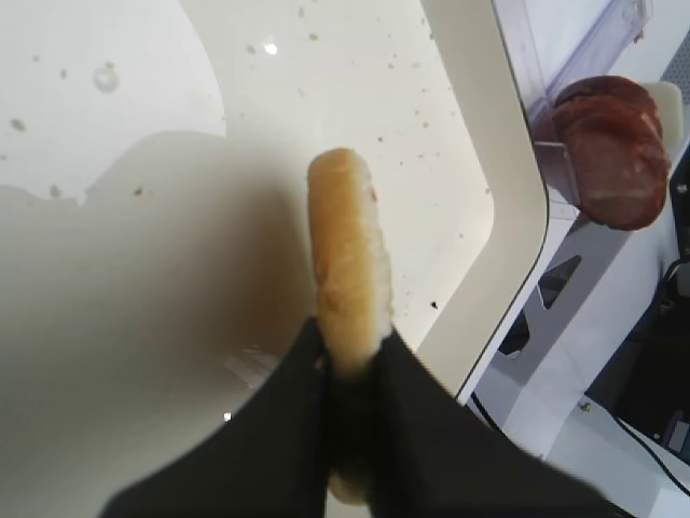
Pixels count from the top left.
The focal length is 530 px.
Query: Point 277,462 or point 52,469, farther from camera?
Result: My answer is point 52,469.
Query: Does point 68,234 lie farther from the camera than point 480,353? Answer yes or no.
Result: no
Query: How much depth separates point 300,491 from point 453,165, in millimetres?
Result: Just about 181 mm.
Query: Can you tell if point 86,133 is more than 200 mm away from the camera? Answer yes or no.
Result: no
